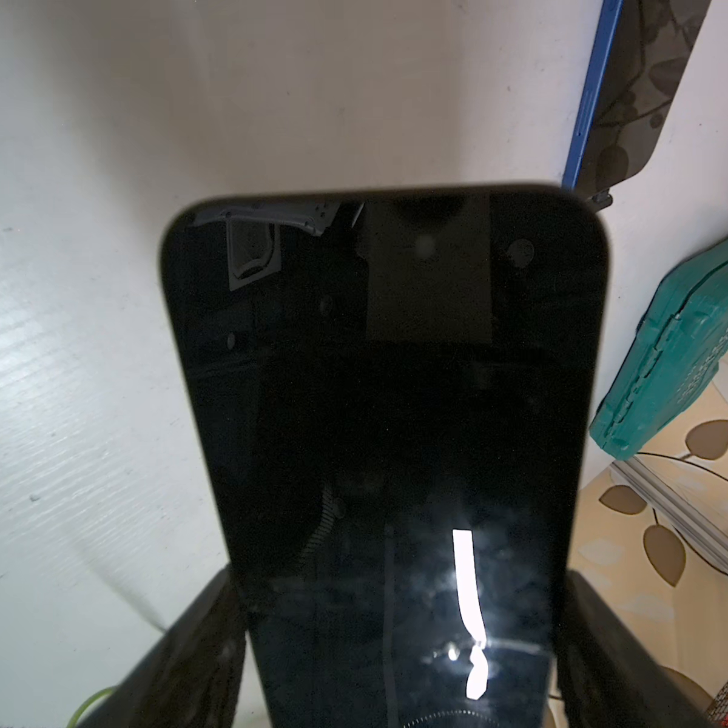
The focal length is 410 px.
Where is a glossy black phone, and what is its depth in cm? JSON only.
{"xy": [387, 324], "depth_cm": 7.0}
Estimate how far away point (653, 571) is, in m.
0.724
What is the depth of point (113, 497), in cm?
16.2
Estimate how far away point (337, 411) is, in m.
0.075
